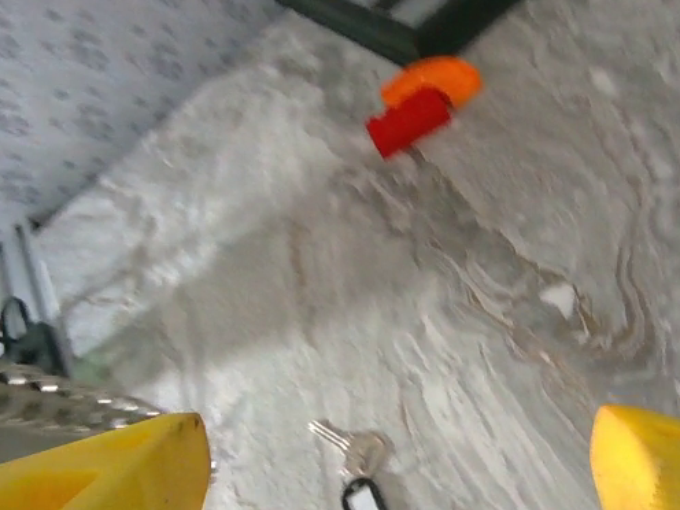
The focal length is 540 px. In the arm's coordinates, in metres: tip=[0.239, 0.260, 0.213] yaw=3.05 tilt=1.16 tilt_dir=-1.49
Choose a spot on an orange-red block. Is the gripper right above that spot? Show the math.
Orange-red block: at (420, 107)
Spot straight below the gripper: below the picture
Gap right in the picture: about -0.045 m
Gap up in the picture: about 0.318 m
Picture right, in the arm's axes = (cos(yaw), sin(yaw)) = (cos(3.05), sin(3.05)) = (-0.996, 0.091)
Picture up, in the arm's axes = (-sin(yaw), cos(yaw)) = (-0.091, -0.996)
Move = gap right * picture right + gap up * picture up = -0.045 * (-0.996, 0.091) + 0.318 * (-0.091, -0.996) = (0.016, -0.321) m
Target = tip + move = (0.239, 0.260) + (0.016, -0.321) = (0.255, -0.061) m
Length of the move = sqrt(0.016^2 + (-0.321)^2) = 0.321 m
Lined up (within 0.02 m)? 0.321 >= 0.02, so no
